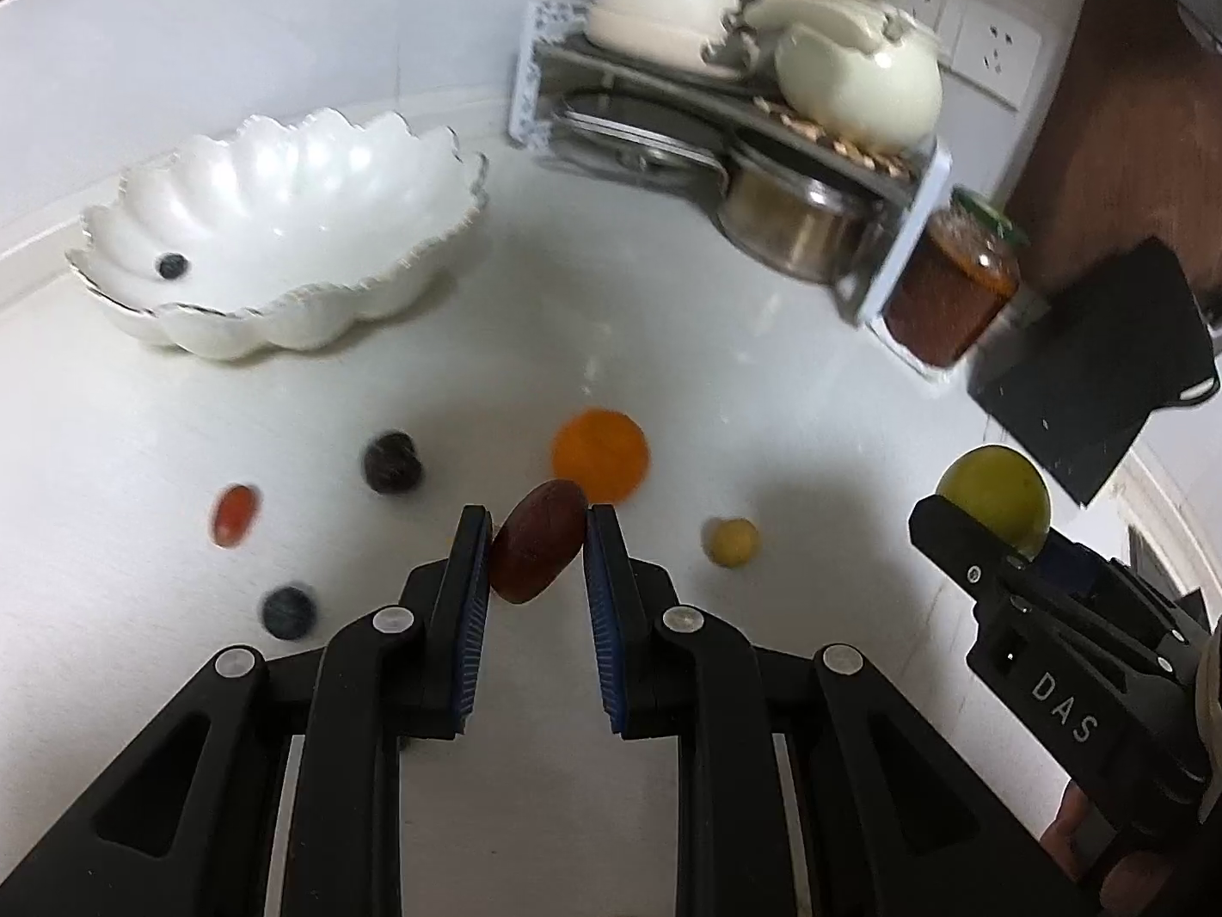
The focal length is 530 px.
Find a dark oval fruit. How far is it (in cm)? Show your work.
Pixel: (540, 537)
Edges: (509, 515), (567, 564)
Size in pixels = √((567 - 509)² + (564 - 515)²) = 76 px
Actual size ≈ 1.7 cm
Distance from the camera = focal length · actual size / size in pixels = 530 · 1.7 / 76 = 11.9 cm
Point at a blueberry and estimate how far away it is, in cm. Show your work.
Pixel: (392, 467)
Edges: (379, 436), (401, 493)
Size in pixels = √((401 - 379)² + (493 - 436)²) = 61 px
Actual size ≈ 2.7 cm
Distance from the camera = focal length · actual size / size in pixels = 530 · 2.7 / 61 = 23.5 cm
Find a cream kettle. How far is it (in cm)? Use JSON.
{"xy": [855, 63], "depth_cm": 29.3}
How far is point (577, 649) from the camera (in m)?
0.191
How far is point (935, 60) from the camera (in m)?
0.285
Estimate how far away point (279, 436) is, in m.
0.241
